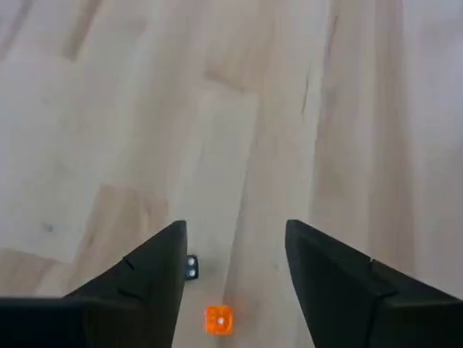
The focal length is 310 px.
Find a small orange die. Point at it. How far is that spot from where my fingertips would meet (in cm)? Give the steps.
Where the fingertips would meet: pixel (239, 231), depth ≈ 11.0 cm
Small orange die: pixel (219, 313), depth ≈ 17.0 cm
Ahead = object depth − fingertip depth = 17.0 − 11.0 = 6.0 cm
Right of the fingertips ≈ -0.5 cm
Down from the fingertips ≈ 5.5 cm
Straight-line distance = √(ahead² + right² + down²) = √(6.0² + (-0.5)² + 5.5²) = 8.2 cm
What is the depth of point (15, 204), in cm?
18.0
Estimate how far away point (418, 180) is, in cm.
22.8
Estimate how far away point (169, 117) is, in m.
0.212
